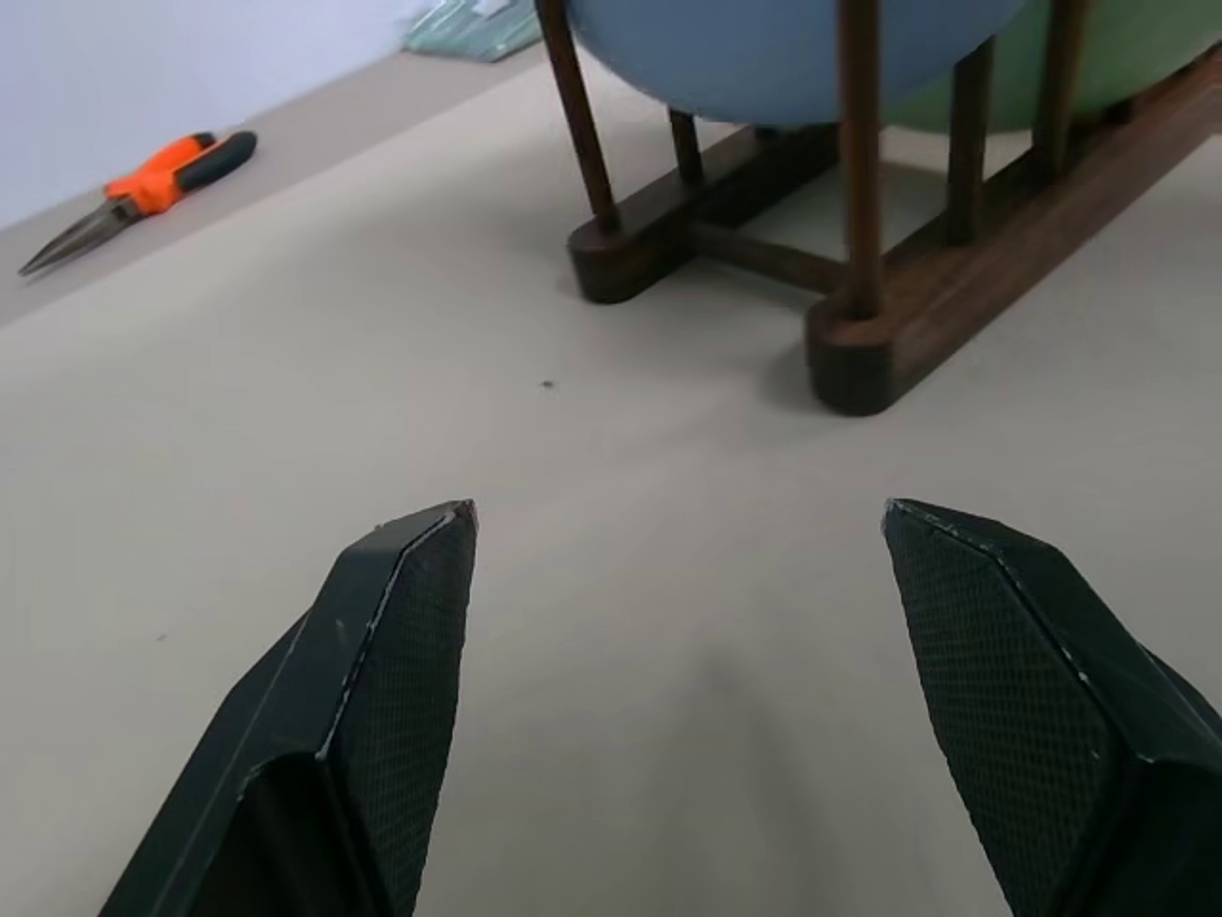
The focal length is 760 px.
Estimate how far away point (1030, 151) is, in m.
0.201
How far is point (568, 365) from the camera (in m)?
0.220
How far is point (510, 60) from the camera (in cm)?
50.0
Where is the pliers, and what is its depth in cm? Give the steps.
Position in the image: (193, 161)
Endpoints: (37, 254), (244, 132)
Apparent span = √((244 - 37)² + (254 - 132)²) = 240 px
Physical span ≈ 13.6 cm
Depth = focal length × physical span / apparent span = 760 × 13.6 / 240 = 43.1 cm
